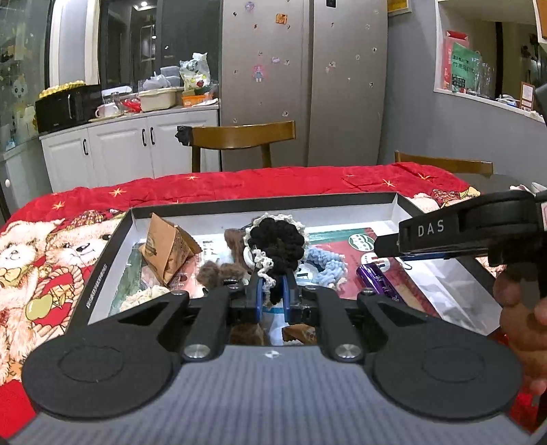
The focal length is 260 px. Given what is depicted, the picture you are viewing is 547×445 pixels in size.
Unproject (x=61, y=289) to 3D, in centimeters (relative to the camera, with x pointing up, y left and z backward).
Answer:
(-7.4, 21.5, -18.3)

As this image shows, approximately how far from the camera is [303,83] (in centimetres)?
118.0

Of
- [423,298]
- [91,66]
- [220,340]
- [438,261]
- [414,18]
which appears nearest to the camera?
[220,340]

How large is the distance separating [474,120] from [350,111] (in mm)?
685

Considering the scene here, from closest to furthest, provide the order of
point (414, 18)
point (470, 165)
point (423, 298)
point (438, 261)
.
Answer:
point (423, 298) < point (438, 261) < point (470, 165) < point (414, 18)

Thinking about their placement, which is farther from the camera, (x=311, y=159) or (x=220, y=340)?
(x=311, y=159)

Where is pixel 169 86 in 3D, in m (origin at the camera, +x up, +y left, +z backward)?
(0.867, 0.708, -1.467)

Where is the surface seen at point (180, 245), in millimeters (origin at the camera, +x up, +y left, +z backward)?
(-26, 81, -211)

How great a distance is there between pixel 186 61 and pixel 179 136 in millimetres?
992

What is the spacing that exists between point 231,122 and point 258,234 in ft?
3.778

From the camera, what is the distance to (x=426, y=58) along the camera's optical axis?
98.4 centimetres

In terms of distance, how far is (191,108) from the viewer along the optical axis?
1.449 meters

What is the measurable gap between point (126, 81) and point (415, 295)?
2.264 meters

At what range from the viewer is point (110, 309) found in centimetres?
16.7

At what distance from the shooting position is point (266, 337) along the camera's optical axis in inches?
6.42

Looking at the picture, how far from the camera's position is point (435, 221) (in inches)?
4.55

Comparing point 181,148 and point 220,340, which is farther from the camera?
point 181,148

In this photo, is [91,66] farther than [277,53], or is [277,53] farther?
[91,66]

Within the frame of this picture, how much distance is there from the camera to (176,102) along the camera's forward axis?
1.542 m

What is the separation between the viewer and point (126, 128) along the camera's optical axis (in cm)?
139.0

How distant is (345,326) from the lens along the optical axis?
0.072 meters

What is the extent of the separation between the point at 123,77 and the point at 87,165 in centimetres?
79.7

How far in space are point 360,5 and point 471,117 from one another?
84.9cm
